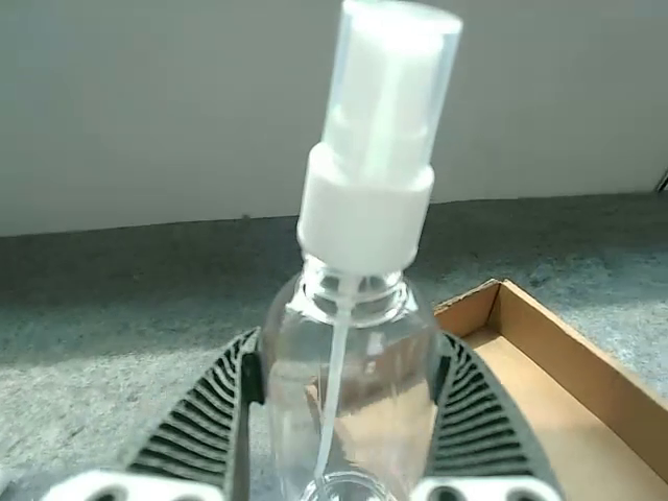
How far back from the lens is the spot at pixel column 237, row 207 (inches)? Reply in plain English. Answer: Approximately 17.5 inches.
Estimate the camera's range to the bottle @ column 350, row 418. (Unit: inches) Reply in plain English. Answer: The bottle @ column 350, row 418 sits about 3.9 inches away.
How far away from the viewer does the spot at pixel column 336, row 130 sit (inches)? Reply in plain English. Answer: It's 2.8 inches away.
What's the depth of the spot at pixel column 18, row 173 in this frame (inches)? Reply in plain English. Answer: 15.7 inches or so.
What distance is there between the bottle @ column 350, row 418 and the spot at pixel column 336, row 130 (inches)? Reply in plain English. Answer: Around 2.4 inches, point to point.
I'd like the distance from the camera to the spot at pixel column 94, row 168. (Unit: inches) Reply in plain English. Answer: I'd estimate 15.9 inches.
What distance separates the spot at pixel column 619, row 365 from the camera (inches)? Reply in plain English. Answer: I'd say 10.6 inches.
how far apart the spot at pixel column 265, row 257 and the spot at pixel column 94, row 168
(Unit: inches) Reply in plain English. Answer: The distance is about 6.5 inches.
